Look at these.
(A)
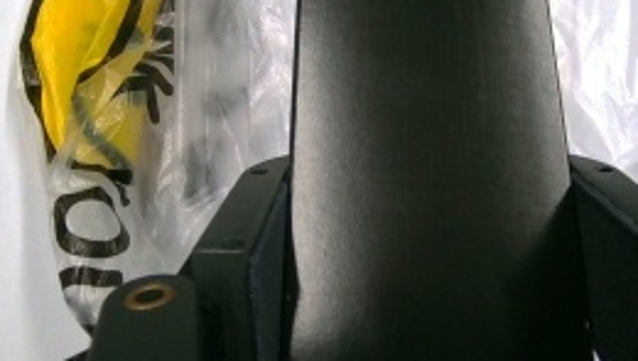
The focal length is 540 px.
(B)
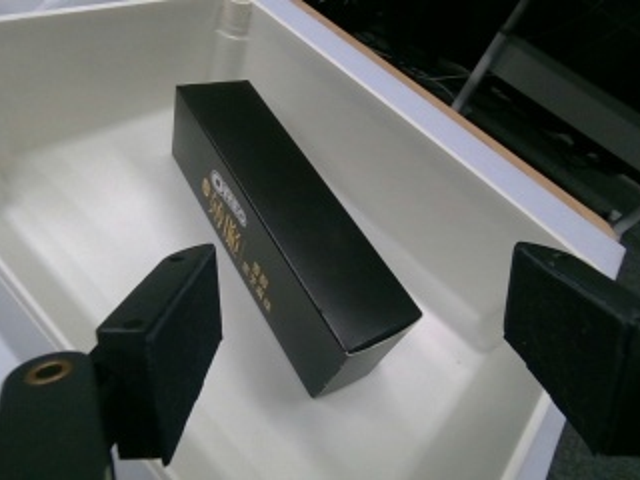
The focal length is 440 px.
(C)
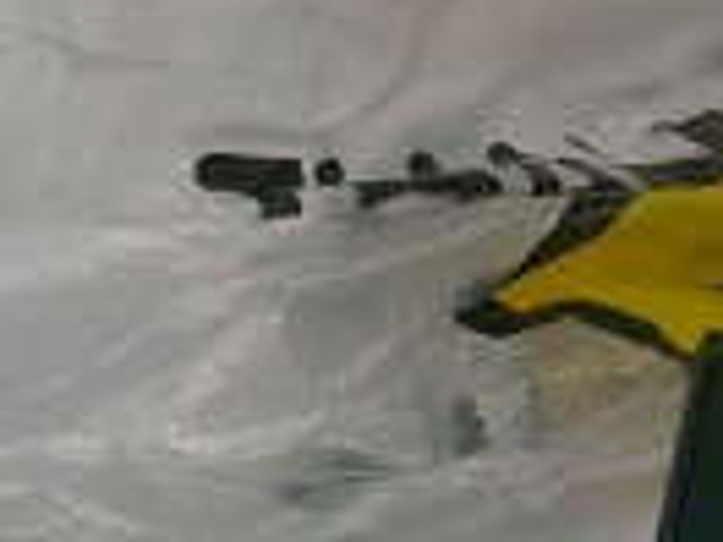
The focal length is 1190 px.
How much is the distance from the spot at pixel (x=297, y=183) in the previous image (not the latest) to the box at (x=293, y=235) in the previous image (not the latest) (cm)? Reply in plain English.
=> I get 3.6 centimeters.
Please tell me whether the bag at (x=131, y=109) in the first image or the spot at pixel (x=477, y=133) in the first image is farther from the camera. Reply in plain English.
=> The bag at (x=131, y=109) in the first image sits farther back.
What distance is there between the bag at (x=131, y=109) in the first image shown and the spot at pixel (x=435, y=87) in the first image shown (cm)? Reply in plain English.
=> ~15.9 centimeters
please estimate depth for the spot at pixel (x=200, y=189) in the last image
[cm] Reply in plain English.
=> Depth: 15.2 centimeters.
